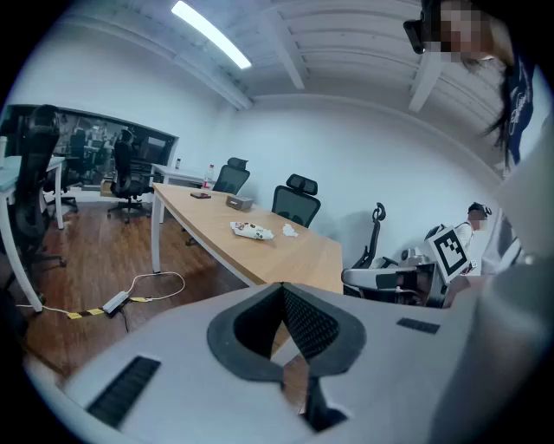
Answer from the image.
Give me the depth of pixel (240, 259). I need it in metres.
0.334 metres
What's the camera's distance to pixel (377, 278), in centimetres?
14.1 centimetres
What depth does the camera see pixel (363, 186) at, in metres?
1.515 metres
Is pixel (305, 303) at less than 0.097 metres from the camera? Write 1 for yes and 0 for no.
1
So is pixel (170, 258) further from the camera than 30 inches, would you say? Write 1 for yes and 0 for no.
1
